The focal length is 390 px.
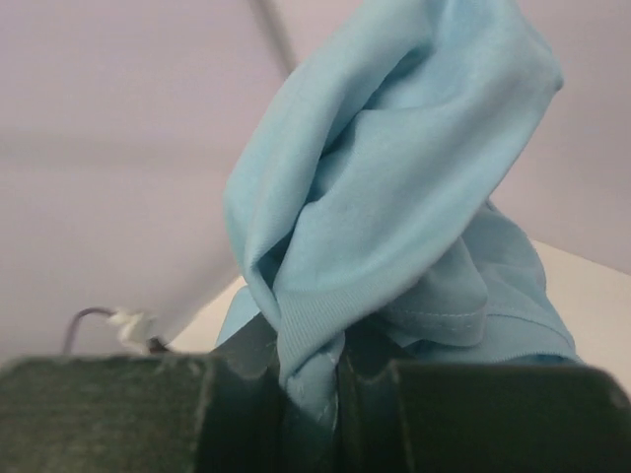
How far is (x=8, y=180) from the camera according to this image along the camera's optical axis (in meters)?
0.621

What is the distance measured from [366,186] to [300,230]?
0.019 meters

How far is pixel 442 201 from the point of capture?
95 millimetres

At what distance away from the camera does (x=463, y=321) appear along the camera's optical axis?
11.9 cm

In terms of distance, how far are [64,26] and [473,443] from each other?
2.547 feet

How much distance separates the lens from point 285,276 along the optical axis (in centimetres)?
9.3

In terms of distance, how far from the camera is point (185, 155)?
81.1cm

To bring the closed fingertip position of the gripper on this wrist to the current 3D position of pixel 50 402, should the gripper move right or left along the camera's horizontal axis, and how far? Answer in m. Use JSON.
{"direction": "left", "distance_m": 0.021}

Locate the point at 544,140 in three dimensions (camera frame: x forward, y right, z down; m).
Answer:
(0.562, 0.336, -0.150)

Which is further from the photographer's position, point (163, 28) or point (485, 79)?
point (163, 28)

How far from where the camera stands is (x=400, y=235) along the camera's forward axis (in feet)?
0.307

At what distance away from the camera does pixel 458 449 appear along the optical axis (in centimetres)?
3.0

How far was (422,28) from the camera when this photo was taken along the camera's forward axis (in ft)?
0.369

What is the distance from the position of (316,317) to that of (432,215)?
0.124 ft

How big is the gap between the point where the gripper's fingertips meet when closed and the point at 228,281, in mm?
828

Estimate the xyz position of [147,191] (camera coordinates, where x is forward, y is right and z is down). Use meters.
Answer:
(0.785, -0.347, -0.103)

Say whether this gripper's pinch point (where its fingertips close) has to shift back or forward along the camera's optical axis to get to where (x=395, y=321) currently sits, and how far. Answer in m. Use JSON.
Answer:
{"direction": "back", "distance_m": 0.031}

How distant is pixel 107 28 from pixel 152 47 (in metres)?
0.075

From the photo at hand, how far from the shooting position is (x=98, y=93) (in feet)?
2.161

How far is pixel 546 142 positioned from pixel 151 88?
68.0 cm

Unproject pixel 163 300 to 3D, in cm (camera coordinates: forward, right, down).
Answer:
(90.9, -36.4, 13.8)

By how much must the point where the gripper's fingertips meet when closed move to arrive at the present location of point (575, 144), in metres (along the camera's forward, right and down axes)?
(0.383, 0.363, -0.154)

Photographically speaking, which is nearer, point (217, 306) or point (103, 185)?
point (103, 185)

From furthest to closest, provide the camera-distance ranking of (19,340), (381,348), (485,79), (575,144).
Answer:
(19,340) > (575,144) > (485,79) > (381,348)

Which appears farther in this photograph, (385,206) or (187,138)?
(187,138)

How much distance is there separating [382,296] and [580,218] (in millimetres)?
672

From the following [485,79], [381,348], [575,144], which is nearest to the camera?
[381,348]
